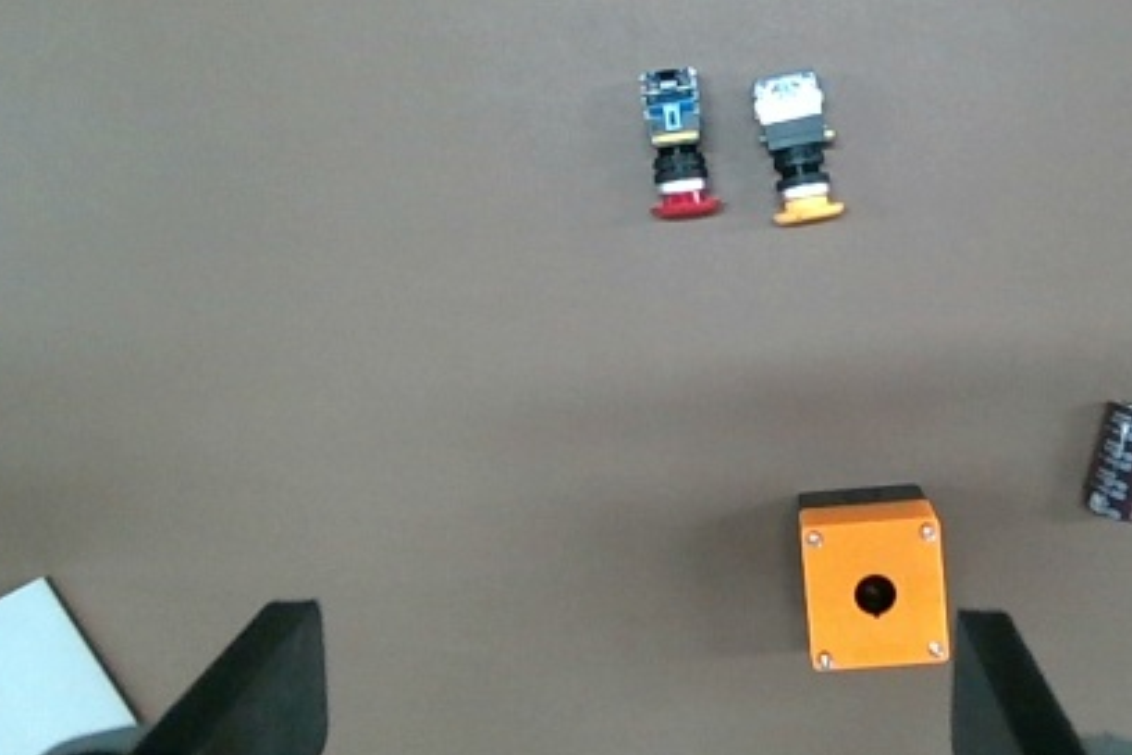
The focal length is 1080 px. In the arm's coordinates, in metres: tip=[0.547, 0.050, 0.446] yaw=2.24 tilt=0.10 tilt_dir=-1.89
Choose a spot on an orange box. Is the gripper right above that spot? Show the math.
Orange box: pixel (875, 581)
Where the gripper would land: (736, 322)
Offset right in the image ≈ 0.074 m
Offset up in the image ≈ -0.136 m
Image right, in the arm's axes = (cos(yaw), sin(yaw)) = (cos(2.24), sin(2.24)) = (-0.620, 0.784)
Image up, in the arm's axes = (-sin(yaw), cos(yaw)) = (-0.784, -0.620)
Move = offset right × image right + offset up × image up = 0.074 × (-0.620, 0.784) + (-0.136) × (-0.784, -0.620) = (0.061, 0.142) m
New position = tip + move = (0.547, 0.050) + (0.061, 0.142) = (0.608, 0.192) m
Length of the move = √(0.061² + 0.142²) = 0.155 m
Lined up (within 0.02 m)? 0.155 ≥ 0.02, so no
